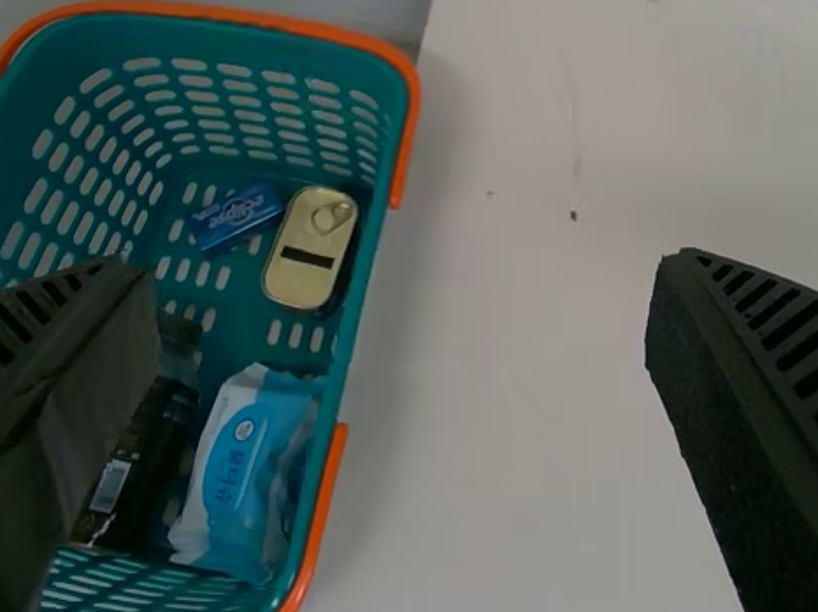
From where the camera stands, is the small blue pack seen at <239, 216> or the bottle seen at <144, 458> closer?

That's the bottle.

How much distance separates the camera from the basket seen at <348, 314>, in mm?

Around 368 mm.

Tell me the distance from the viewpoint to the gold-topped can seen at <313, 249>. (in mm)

It's 545 mm away.

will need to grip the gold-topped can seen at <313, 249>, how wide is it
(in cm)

Approximately 5.6 cm.

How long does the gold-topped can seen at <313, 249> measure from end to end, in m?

0.104 m end to end.

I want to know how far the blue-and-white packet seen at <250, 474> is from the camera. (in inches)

Somewhere near 18.0 in.

